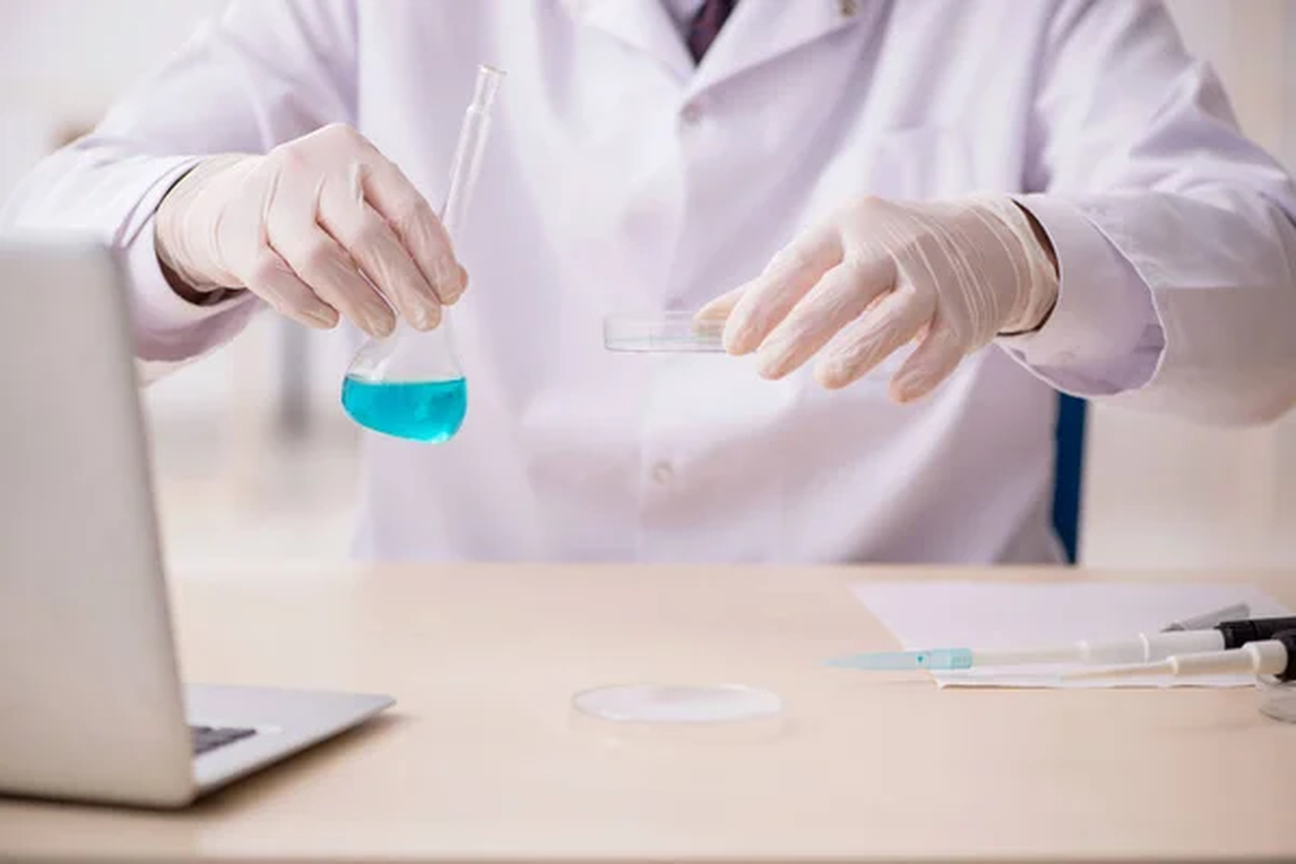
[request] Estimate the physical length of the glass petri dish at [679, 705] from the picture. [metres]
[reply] 0.097
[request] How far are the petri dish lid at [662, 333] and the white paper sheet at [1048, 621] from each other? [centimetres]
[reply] 27.6
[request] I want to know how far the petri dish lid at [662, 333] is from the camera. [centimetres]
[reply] 120.2
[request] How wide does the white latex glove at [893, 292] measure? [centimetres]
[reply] 10.9
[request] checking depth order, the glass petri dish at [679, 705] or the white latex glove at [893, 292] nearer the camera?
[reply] glass petri dish
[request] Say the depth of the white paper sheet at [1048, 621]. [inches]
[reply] 49.5
